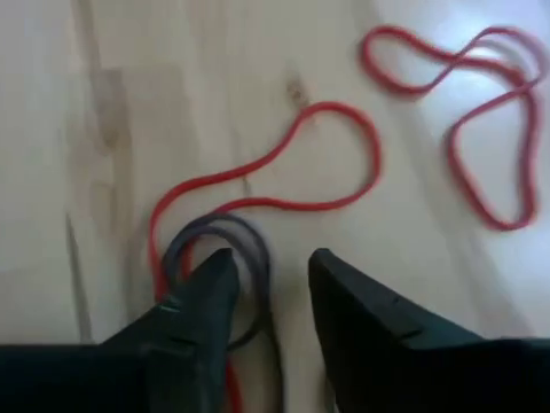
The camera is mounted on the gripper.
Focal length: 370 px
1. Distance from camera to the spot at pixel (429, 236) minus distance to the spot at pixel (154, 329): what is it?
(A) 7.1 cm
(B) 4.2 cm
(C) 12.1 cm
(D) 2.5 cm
(A) 7.1 cm
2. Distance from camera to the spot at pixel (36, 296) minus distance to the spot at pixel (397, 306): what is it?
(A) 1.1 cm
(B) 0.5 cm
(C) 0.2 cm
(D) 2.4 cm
(D) 2.4 cm
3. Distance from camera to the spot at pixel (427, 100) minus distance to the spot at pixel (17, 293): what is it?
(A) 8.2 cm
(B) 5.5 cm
(B) 5.5 cm
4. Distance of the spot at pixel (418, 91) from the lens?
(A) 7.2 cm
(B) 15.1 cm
(B) 15.1 cm
